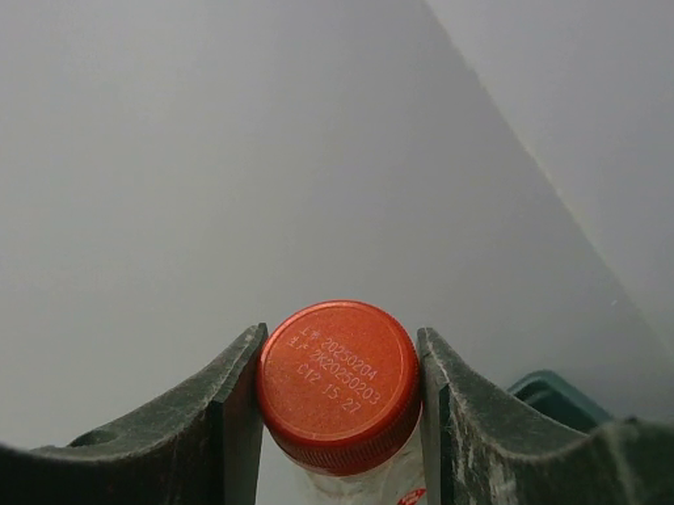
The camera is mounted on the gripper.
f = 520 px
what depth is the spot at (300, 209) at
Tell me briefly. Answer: Around 0.409 m.
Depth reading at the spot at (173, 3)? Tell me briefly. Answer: 0.375 m from the camera.
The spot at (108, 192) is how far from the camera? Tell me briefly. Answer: Close to 0.387 m.
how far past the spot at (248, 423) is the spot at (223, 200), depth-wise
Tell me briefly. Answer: 0.287 m more distance.
